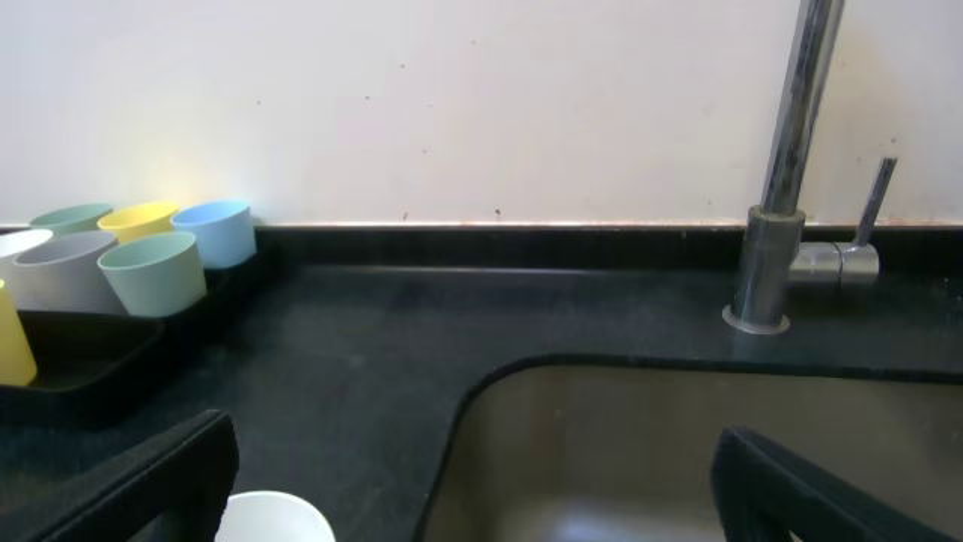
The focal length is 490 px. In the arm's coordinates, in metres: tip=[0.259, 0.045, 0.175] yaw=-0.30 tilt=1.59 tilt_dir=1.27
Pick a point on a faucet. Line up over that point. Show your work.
Faucet: pixel (781, 196)
Going straight down, the gripper lands: below the picture
Offset right in the picture ≈ 0.208 m
Offset up in the picture ≈ 0.265 m
Picture right, in the arm's axes = (cos(yaw), sin(yaw)) = (cos(-0.30), sin(-0.30)) = (0.955, -0.296)
Picture up, in the arm's axes = (-sin(yaw), cos(yaw)) = (0.296, 0.955)
Move = offset right · picture right + offset up · picture up = 0.208 · (0.955, -0.296) + 0.265 · (0.296, 0.955) = (0.277, 0.192) m
New position = tip + move = (0.259, 0.045) + (0.277, 0.192) = (0.536, 0.237) m
Length of the move = √(0.277² + 0.192²) = 0.337 m
Lined up before moving (within 0.02 m)? 0.337 ≥ 0.02, so no
